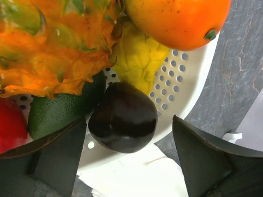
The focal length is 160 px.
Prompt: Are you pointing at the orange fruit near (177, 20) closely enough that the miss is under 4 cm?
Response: no

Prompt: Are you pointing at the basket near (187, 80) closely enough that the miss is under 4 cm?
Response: no

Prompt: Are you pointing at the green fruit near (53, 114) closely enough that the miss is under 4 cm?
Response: no

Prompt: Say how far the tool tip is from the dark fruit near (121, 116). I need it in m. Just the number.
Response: 0.021

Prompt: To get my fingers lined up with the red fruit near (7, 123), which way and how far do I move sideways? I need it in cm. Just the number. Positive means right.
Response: -9.9

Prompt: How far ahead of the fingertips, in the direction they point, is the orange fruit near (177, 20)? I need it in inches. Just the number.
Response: 0.2

